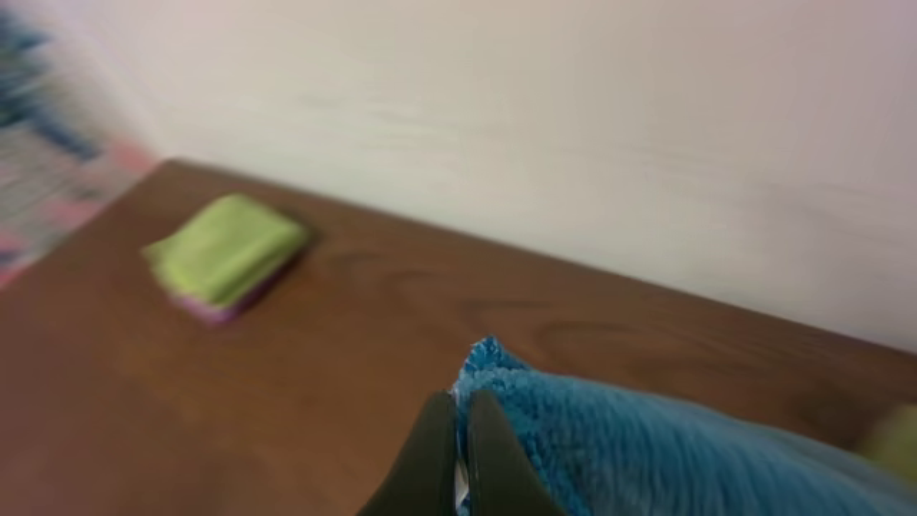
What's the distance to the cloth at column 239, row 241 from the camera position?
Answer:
60 cm
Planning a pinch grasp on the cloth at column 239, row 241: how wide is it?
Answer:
17 cm
